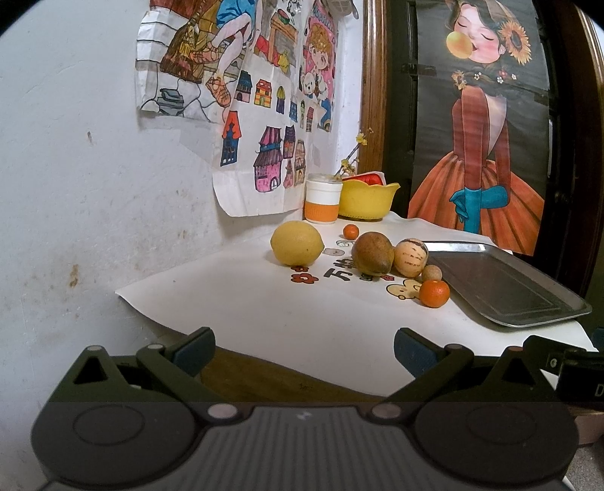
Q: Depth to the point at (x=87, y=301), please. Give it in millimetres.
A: 197 mm.
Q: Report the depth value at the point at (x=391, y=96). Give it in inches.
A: 35.7 in.
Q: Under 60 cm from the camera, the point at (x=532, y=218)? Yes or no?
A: No.
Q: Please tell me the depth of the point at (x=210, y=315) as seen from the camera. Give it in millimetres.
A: 220 mm.
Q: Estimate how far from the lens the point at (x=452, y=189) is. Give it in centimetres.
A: 94.4 cm.
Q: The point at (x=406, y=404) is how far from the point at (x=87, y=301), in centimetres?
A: 26.3 cm.
